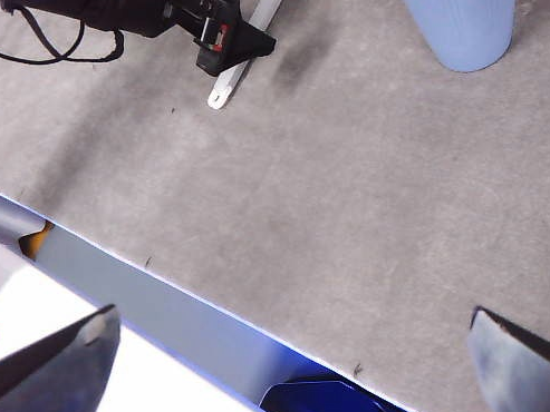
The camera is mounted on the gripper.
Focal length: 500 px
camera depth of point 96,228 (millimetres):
505
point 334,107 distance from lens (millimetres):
424
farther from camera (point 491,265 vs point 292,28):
point 292,28
